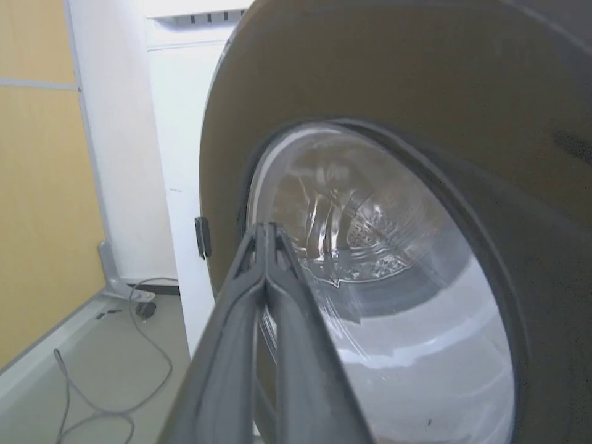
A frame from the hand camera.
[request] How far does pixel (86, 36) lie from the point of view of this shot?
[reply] 82.9 centimeters.
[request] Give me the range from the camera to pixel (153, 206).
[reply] 100.5 centimeters.
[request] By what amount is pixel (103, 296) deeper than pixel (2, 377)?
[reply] 36.6 centimeters.
